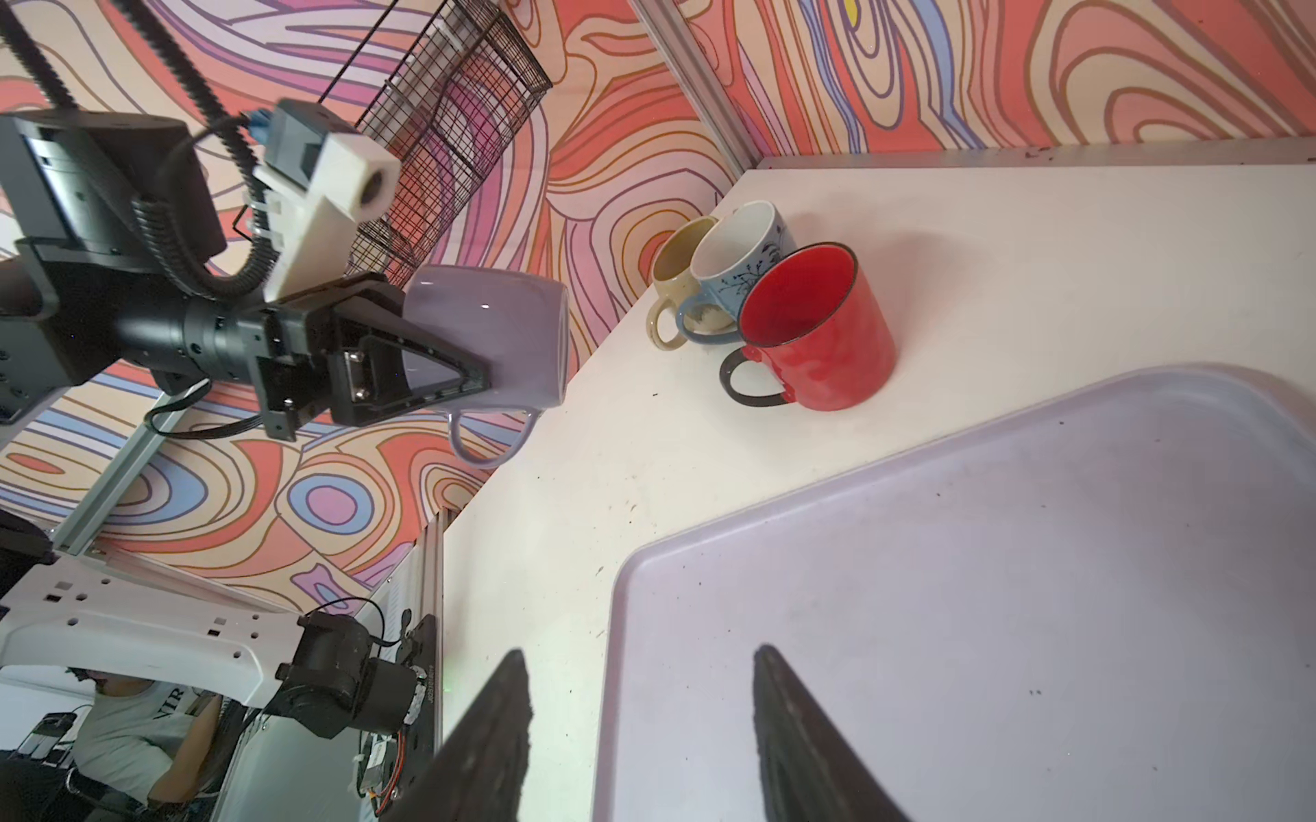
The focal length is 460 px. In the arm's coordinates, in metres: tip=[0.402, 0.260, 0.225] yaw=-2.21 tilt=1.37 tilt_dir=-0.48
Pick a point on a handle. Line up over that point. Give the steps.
Handle: at (747, 352)
Spot straight below the gripper: (921, 821)
Offset right in the image ≈ 0.010 m (as if seen from straight overhead; perspective puts the point's pixel left of the landing spot)
Offset up in the image ≈ 0.239 m
Image right, in the arm's axes = (cos(yaw), sin(yaw)) = (cos(-2.21), sin(-2.21)) = (-0.597, -0.803)
Image up, in the arm's axes = (-sin(yaw), cos(yaw)) = (0.803, -0.597)
Move = offset right × image right + offset up × image up = 0.010 × (-0.597, -0.803) + 0.239 × (0.803, -0.597) = (0.186, -0.151) m
Target = tip + move = (0.402, 0.260) + (0.186, -0.151) = (0.588, 0.109) m
Distance to move = √(0.186² + (-0.151)²) = 0.240 m
Lined up before the move (within 0.02 m)? 0.240 ≥ 0.02, so no
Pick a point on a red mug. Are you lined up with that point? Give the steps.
Red mug: at (815, 329)
Spot straight below the gripper: (921, 821)
Offset right in the image ≈ 0.058 m (as if seen from straight overhead; perspective puts the point's pixel left of the landing spot)
Offset up in the image ≈ 0.210 m
Image right, in the arm's axes = (cos(yaw), sin(yaw)) = (cos(-2.21), sin(-2.21)) = (-0.597, -0.803)
Image up, in the arm's axes = (-sin(yaw), cos(yaw)) = (0.803, -0.597)
Move = offset right × image right + offset up × image up = 0.058 × (-0.597, -0.803) + 0.210 × (0.803, -0.597) = (0.134, -0.172) m
Target = tip + move = (0.402, 0.260) + (0.134, -0.172) = (0.536, 0.088) m
Distance to move = √(0.134² + (-0.172)²) = 0.218 m
Lined up (within 0.02 m)? 0.218 ≥ 0.02, so no
